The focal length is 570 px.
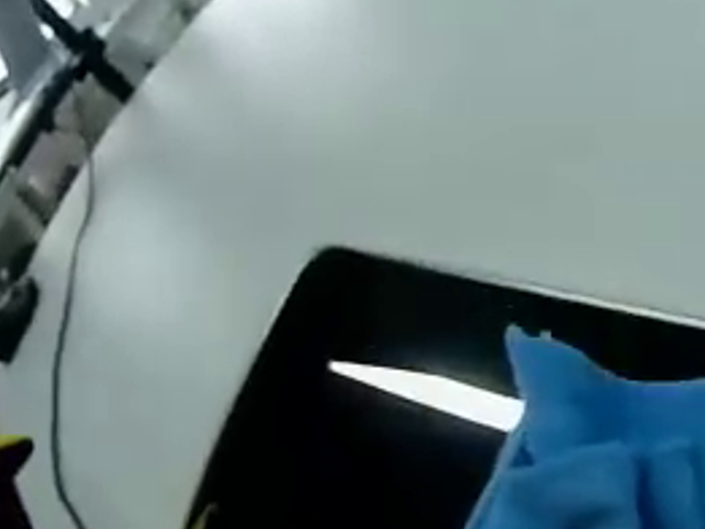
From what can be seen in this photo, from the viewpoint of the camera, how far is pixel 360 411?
0.600 ft

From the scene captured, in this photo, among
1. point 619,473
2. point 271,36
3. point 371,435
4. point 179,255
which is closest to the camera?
point 619,473

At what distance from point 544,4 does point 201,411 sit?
252mm

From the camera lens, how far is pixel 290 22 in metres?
0.46

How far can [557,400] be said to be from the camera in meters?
0.12

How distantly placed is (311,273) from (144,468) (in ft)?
0.44

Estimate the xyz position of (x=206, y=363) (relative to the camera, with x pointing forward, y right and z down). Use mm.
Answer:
(264, -72, 44)

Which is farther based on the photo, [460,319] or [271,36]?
[271,36]

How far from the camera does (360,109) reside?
29.4 centimetres

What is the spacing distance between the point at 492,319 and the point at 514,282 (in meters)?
0.02

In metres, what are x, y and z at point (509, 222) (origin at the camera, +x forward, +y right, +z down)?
(0.190, 0.053, -0.015)

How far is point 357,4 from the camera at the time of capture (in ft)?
1.28

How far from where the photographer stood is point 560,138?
19.7 cm

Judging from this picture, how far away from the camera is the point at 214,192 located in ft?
1.15

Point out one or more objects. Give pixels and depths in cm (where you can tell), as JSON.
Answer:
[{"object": "blue cloth", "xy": [619, 470], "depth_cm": 9.4}, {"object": "mirror", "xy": [336, 430]}]

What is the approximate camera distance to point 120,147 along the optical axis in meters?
0.59

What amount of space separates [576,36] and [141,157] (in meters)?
0.41
